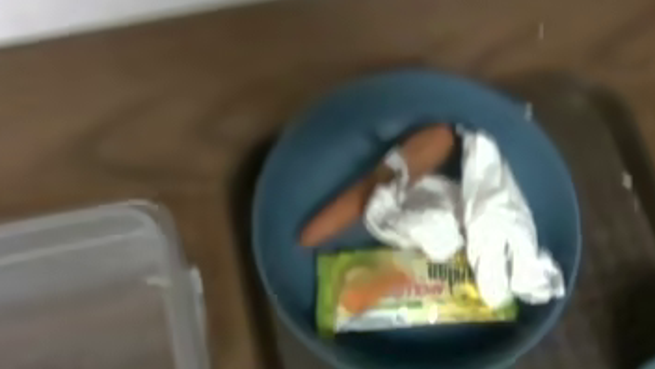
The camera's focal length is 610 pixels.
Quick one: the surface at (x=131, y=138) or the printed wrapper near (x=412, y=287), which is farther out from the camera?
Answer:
I think the surface at (x=131, y=138).
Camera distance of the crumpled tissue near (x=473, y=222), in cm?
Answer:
That's 35.7 centimetres.
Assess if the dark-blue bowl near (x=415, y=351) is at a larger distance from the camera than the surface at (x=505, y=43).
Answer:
no
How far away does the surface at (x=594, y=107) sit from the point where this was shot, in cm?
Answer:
I'd say 44.4 centimetres.
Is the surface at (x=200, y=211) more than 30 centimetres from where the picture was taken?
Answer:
yes
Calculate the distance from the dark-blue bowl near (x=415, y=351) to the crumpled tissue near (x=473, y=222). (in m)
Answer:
They're about 0.092 metres apart.
